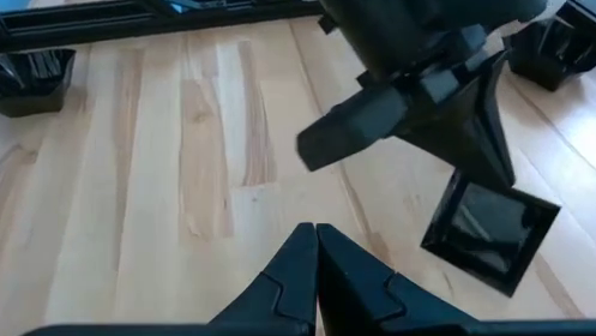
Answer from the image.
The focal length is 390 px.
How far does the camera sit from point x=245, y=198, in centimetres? 32.4 cm
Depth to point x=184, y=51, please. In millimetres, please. 480 mm
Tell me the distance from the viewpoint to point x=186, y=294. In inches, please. 10.5 in
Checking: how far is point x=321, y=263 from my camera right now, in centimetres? 8.8 cm
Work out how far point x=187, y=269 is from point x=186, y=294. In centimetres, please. 1.9 cm
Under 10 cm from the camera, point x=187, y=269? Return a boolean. false
